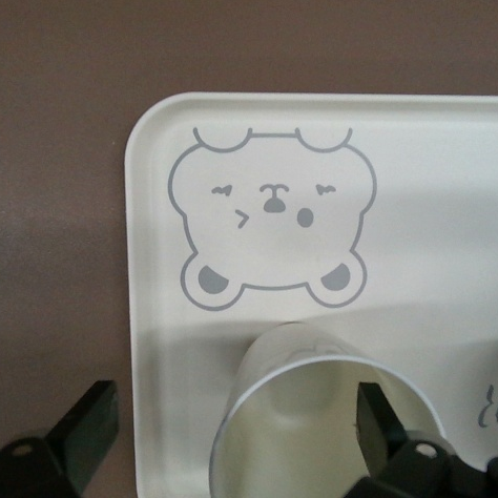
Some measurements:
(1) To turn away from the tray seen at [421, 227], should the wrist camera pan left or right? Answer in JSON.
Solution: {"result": "left"}
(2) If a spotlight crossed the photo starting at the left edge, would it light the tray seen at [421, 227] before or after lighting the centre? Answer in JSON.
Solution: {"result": "after"}
